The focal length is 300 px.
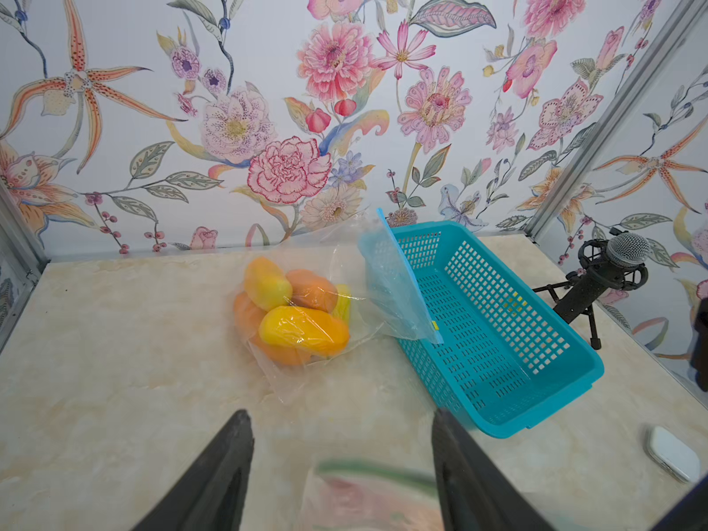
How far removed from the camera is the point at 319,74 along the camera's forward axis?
0.468 m

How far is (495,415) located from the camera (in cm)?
44.7

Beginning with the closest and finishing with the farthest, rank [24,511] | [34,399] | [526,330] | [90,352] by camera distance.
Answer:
[24,511] < [34,399] < [90,352] < [526,330]

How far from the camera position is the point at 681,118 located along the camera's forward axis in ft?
2.096

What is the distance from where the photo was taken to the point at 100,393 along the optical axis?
374mm

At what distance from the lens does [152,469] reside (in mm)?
336

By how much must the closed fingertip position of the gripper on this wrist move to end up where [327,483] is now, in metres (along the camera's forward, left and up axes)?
(0.269, 0.030, -0.199)

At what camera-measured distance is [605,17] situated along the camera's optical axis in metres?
0.576

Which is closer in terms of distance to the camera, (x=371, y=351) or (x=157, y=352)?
(x=157, y=352)

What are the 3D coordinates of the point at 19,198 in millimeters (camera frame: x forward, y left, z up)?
(432, 511, 96)

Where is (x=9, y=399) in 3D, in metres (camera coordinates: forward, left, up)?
(0.347, 0.417, -0.152)

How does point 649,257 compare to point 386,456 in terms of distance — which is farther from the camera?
point 649,257

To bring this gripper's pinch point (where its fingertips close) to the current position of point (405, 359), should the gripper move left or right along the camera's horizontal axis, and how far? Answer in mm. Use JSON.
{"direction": "right", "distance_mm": 88}

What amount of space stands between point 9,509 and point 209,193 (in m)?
0.429

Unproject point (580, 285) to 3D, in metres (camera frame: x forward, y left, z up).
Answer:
(0.566, -0.417, -0.034)

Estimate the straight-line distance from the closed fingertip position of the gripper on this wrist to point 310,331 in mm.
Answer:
273

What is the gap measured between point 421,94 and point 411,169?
0.473 ft

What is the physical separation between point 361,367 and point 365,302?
0.100 metres

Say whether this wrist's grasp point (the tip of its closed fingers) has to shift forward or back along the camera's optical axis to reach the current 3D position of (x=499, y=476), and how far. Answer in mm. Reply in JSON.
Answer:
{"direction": "back", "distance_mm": 26}

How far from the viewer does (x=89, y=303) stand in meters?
0.449

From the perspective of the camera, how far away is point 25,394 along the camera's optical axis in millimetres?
354

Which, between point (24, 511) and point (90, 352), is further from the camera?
point (90, 352)

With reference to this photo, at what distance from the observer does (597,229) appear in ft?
2.617

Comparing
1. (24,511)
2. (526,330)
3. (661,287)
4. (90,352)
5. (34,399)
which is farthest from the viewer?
(661,287)

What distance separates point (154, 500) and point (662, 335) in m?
0.984

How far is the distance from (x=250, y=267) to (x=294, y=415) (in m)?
0.204

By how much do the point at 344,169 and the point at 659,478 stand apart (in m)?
0.682
